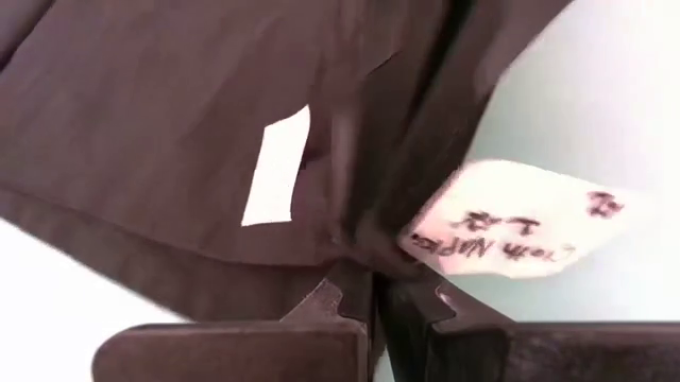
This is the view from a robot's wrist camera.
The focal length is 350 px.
> Compute the real length of the white tag at (284, 139). Answer in a sentence.
That's around 48mm.
